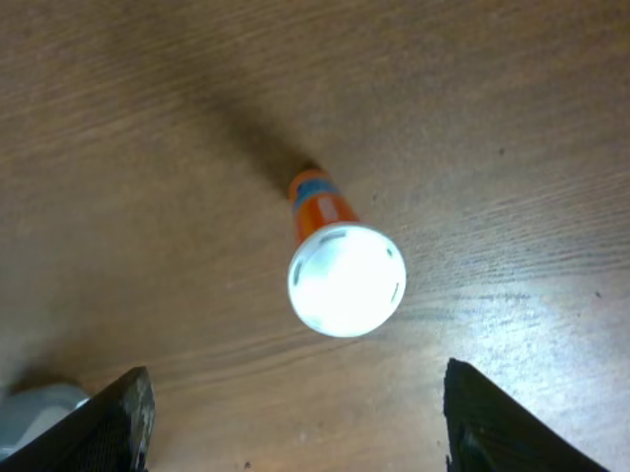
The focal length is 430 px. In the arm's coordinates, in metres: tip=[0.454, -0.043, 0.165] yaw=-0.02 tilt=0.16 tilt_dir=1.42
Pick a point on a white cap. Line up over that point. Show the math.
White cap: at (345, 268)
Spot straight below the gripper: (278, 216)
Offset right in the picture ≈ 0.019 m
Offset up in the picture ≈ 0.017 m, ignoring height (the point only appears below the landing spot because of the viewpoint)
Picture right, in the arm's axes = (cos(yaw), sin(yaw)) = (cos(-0.02), sin(-0.02)) = (1.000, -0.020)
Picture up, in the arm's axes = (-sin(yaw), cos(yaw)) = (0.020, 1.000)
Move = offset right × picture right + offset up × picture up = 0.019 × (1.000, -0.020) + 0.017 × (0.020, 1.000) = (0.019, 0.017) m
Goal = tip + move = (0.454, -0.043) + (0.019, 0.017) = (0.473, -0.026) m
Distance to move = √(0.019² + 0.017²) = 0.025 m
Lined up to begin with (within 0.02 m)? 0.025 ≥ 0.02, so no
